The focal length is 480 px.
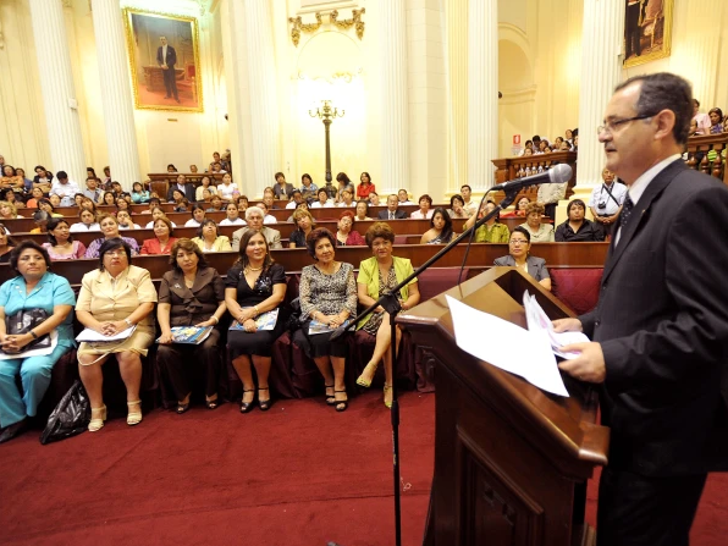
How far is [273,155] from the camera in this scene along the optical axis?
10.9 m

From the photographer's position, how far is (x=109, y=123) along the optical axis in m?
10.6

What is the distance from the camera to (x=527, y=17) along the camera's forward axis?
38.0 feet

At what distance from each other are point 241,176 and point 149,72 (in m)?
5.39

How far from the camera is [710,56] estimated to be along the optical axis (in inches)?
323

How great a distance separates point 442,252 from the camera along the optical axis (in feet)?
4.49

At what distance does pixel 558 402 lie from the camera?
0.81m

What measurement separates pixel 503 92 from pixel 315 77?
4994 millimetres

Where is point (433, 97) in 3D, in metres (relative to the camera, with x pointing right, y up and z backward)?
(1.39, 3.46, -9.46)

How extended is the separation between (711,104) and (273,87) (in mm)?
8732

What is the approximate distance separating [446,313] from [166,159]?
53.1ft

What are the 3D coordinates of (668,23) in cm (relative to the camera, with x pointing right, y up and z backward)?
(594, 485, -894)

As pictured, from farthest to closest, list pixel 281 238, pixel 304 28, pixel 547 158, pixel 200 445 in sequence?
pixel 304 28 → pixel 547 158 → pixel 281 238 → pixel 200 445

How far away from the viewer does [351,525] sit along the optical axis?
2062 millimetres

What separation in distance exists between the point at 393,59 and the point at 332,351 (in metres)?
7.50

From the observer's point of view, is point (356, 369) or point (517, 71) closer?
point (356, 369)

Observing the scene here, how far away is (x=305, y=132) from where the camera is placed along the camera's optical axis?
445 inches

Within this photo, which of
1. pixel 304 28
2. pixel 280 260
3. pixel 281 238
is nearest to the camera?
pixel 280 260

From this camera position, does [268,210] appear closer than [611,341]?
No

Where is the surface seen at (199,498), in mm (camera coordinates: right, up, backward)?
(-786, -1096, -2365)

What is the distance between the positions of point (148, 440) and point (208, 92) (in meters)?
14.9

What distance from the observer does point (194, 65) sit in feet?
51.1

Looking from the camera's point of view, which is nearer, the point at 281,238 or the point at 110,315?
the point at 110,315
